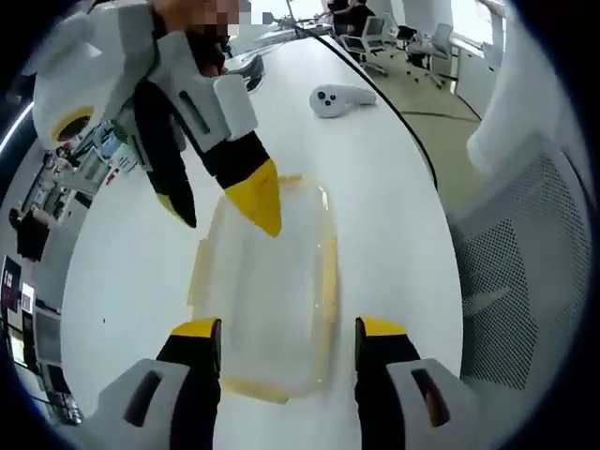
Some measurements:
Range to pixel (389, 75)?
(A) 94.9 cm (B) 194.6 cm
(B)
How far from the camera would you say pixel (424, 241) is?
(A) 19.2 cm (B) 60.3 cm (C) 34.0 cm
(A)
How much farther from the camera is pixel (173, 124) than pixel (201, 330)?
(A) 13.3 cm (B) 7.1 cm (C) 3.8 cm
(C)
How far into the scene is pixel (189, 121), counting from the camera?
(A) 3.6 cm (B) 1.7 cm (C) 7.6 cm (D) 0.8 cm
(C)
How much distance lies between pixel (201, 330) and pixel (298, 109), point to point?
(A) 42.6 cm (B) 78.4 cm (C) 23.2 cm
(A)
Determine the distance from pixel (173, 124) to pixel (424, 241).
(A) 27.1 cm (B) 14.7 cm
(A)
